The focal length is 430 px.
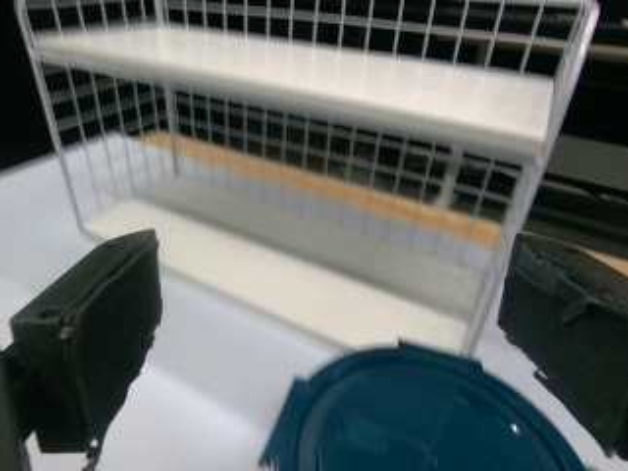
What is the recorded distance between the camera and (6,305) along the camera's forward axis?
1.165 ft

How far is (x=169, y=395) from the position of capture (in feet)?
0.978

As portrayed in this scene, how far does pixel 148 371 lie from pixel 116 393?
0.875 feet

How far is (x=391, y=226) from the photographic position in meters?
0.495

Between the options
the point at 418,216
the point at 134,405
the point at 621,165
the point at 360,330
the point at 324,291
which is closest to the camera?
the point at 134,405

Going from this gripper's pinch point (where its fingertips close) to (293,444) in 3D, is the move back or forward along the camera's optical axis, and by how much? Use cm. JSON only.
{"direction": "forward", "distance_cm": 9.4}

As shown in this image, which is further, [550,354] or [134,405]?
[134,405]

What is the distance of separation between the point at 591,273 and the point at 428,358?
0.632 ft

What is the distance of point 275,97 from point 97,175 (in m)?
0.406

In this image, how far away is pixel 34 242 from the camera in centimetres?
43.5

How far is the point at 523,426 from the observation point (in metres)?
0.225

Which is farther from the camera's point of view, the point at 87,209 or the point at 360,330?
the point at 87,209

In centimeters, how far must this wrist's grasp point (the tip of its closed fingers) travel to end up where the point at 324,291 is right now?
27.7

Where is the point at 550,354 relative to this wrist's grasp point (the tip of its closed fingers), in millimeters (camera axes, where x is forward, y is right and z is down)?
(-29, 43, 16)

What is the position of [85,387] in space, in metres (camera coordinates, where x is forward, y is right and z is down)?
(0.064, -0.036, 0.024)

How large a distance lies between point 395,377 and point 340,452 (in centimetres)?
5.7

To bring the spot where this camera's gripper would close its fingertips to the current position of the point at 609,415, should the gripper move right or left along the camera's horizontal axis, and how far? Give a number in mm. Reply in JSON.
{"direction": "right", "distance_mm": 46}

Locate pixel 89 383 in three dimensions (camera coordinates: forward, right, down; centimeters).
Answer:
(6.5, -3.6, 2.3)

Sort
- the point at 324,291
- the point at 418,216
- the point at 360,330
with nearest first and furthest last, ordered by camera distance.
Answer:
the point at 360,330
the point at 324,291
the point at 418,216

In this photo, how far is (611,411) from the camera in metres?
0.071

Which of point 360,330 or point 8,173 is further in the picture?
point 8,173

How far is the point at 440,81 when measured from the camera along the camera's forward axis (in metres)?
0.311

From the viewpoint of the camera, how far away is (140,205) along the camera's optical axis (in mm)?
488

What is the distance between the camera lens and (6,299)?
1.185 feet

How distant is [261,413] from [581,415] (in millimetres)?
249

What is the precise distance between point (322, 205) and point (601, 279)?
1.482 ft

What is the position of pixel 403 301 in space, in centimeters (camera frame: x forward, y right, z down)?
(38.1, 7.8, 5.8)
